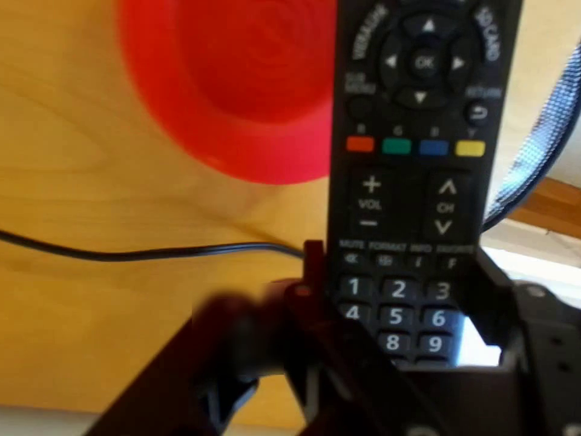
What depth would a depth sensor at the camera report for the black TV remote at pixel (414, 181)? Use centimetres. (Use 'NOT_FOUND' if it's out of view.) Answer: 13.3 centimetres
